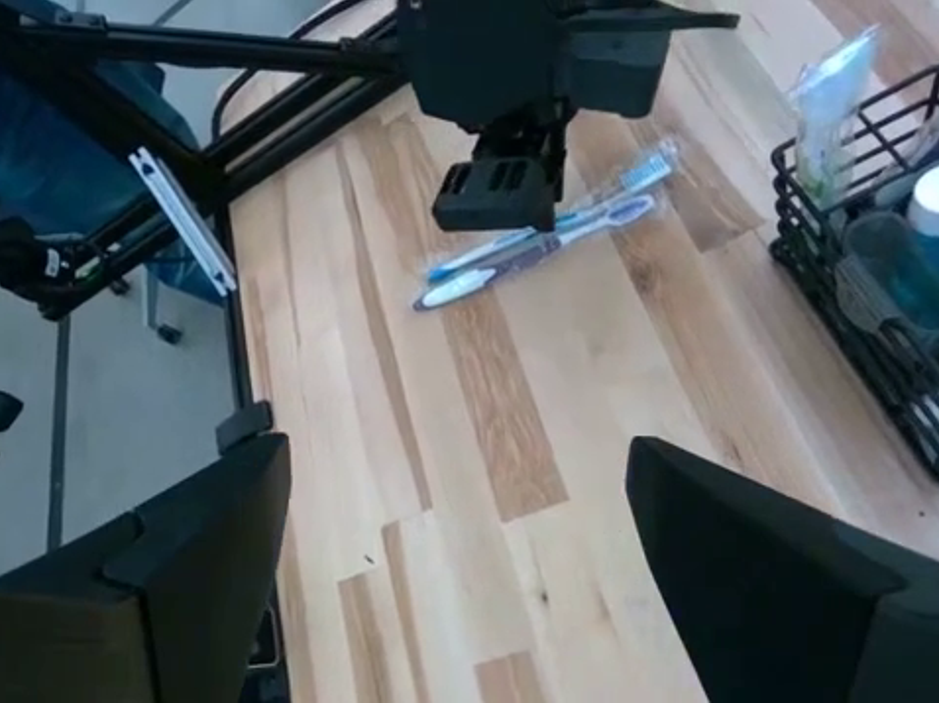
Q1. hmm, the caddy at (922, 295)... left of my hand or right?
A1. Right

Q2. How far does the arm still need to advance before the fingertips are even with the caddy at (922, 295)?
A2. 0.16 m

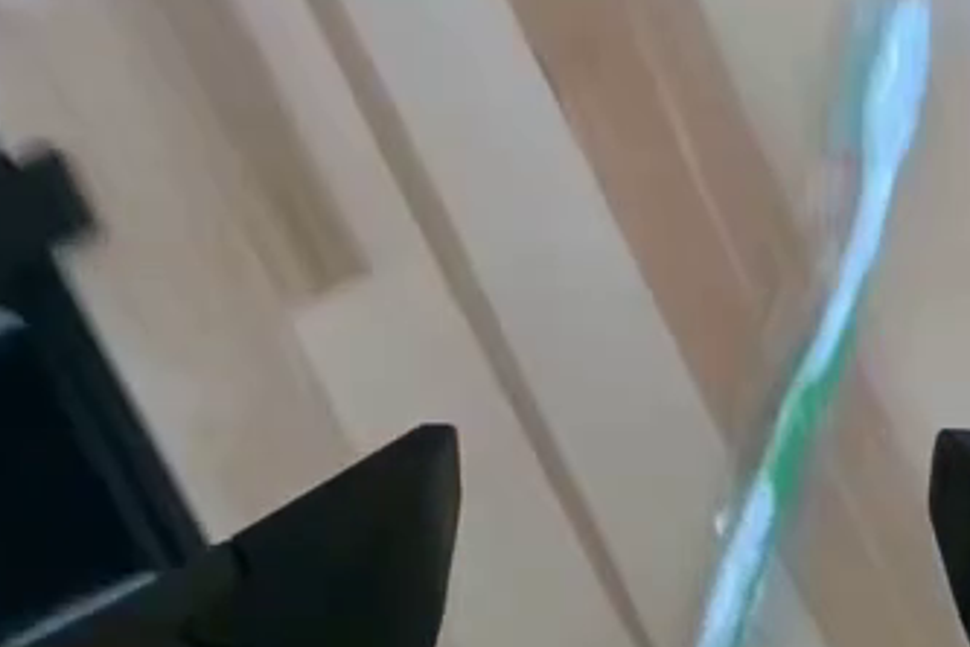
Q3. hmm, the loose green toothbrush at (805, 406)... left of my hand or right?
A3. Right

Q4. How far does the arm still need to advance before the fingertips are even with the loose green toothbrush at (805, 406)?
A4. 0.10 m

